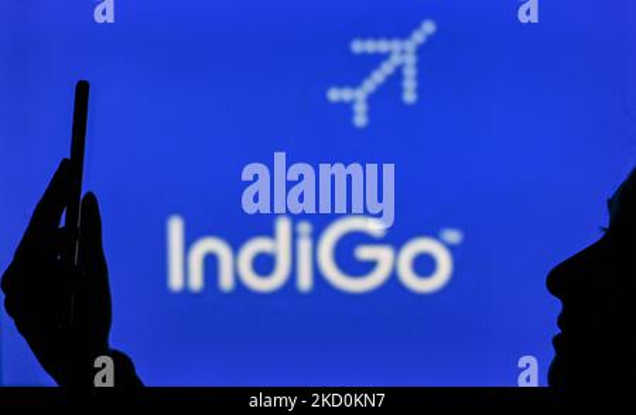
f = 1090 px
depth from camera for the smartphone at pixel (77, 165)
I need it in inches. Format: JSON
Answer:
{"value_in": 29.1}
